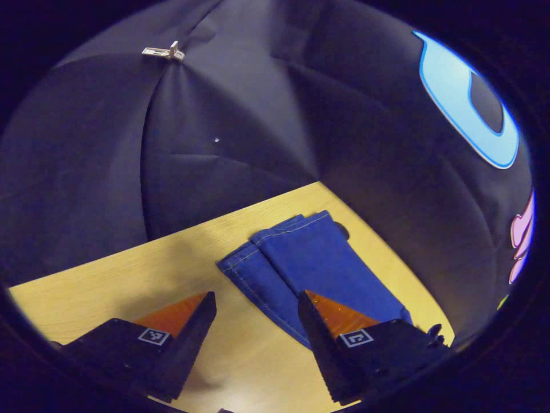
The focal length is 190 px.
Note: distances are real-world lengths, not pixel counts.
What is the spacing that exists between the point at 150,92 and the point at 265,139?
0.32 metres

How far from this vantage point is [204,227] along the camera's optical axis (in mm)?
244

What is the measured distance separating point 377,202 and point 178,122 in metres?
0.53

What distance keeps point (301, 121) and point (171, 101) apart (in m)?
0.32

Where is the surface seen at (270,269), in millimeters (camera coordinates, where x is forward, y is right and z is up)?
(231, -5, -95)

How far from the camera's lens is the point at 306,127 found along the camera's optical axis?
423mm

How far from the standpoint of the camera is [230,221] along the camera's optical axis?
0.28 metres

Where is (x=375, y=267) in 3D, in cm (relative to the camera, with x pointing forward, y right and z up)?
(35.0, 23.1, -15.2)

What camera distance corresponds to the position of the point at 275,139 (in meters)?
0.45

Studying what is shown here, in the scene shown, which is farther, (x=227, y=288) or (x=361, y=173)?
(x=361, y=173)

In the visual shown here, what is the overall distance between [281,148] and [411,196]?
0.35 m

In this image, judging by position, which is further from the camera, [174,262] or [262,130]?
[262,130]

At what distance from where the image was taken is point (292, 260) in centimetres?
25.6

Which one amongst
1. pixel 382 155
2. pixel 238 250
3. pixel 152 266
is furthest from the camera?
pixel 382 155

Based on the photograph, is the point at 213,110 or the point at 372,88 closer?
the point at 372,88

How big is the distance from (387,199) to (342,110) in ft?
0.82

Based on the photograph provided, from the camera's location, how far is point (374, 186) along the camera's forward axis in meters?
0.39

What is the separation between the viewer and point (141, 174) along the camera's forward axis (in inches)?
13.71

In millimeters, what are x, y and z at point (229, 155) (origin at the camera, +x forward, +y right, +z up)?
(461, -119, 154)

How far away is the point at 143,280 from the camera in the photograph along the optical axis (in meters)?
0.14

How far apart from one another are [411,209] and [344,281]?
24.7 cm

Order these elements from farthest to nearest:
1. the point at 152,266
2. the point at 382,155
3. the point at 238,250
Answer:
the point at 382,155
the point at 238,250
the point at 152,266

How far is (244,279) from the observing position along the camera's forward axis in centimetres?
20.6
